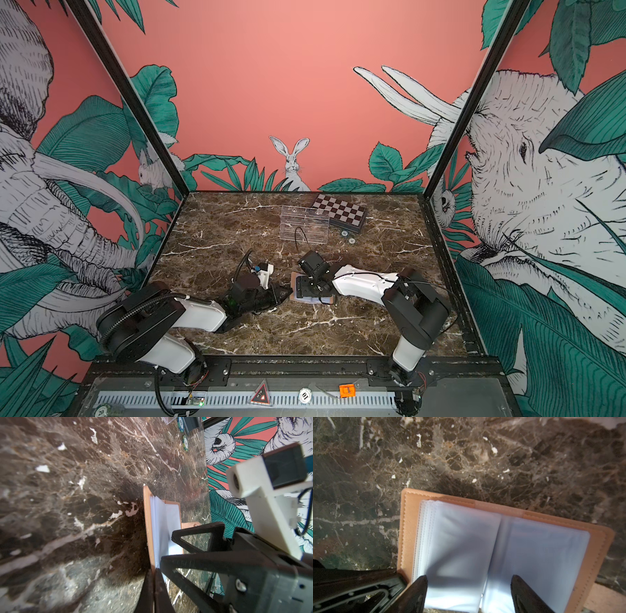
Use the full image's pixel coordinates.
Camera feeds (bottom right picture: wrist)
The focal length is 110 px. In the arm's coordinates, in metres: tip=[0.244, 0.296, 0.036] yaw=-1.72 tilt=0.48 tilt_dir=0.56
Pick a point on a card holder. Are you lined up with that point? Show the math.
Card holder: pixel (533, 552)
Where the gripper would land: (466, 582)
Error right in the picture: about 0.050 m
Error up in the picture: about 0.028 m
Picture right, in the arm's axes = (cos(yaw), sin(yaw)) = (cos(-1.72), sin(-1.72)) = (-0.149, -0.989)
Picture up, in the arm's axes = (-sin(yaw), cos(yaw)) = (0.989, -0.149)
Move = error right * picture right + error up * picture up = 0.050 * (-0.149, -0.989) + 0.028 * (0.989, -0.149) = (0.020, -0.054) m
Target = tip + move = (0.244, 0.296) + (0.020, -0.054) = (0.264, 0.242) m
Distance to move = sqrt(0.020^2 + (-0.054)^2) = 0.058 m
Lined up (within 0.02 m)? 0.058 >= 0.02, so no
